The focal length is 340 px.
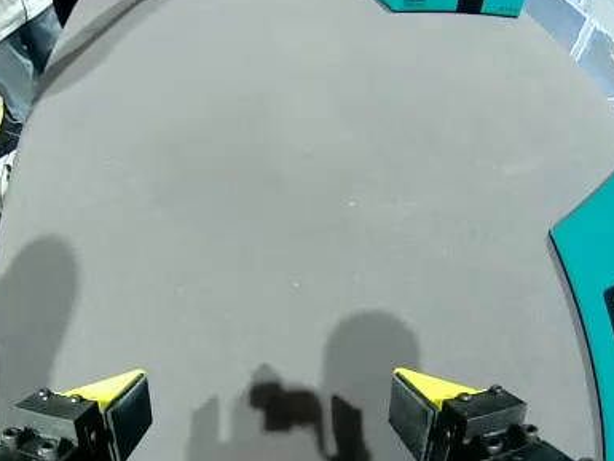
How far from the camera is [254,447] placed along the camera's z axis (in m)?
0.21

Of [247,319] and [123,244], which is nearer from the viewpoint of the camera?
[247,319]

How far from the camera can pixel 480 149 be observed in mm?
327

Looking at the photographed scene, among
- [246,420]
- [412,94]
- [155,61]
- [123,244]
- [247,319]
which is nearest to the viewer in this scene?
[246,420]

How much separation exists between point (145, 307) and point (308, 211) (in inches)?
6.49

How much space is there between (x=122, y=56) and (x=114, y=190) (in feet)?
0.91

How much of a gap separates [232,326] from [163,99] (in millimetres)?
292

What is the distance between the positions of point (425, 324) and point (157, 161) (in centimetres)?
30.2

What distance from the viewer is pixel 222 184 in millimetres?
312

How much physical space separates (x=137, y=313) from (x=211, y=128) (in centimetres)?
20.6

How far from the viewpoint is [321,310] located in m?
0.26

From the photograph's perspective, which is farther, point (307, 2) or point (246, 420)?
point (307, 2)

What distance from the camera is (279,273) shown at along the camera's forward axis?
27.3 cm

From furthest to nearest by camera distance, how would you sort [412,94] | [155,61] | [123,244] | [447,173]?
[155,61]
[412,94]
[447,173]
[123,244]

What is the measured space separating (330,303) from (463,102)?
11.36 inches

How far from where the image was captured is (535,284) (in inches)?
10.30

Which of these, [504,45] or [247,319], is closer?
[247,319]

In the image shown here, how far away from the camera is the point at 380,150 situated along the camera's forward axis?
0.32 m

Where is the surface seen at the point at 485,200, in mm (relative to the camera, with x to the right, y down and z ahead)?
(176, -32, 300)

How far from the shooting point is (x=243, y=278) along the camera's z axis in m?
0.27

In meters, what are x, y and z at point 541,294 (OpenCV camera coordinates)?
(0.222, 0.054, 0.257)

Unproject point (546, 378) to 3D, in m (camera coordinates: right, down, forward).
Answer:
(0.218, 0.124, 0.224)

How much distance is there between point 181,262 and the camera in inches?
10.95
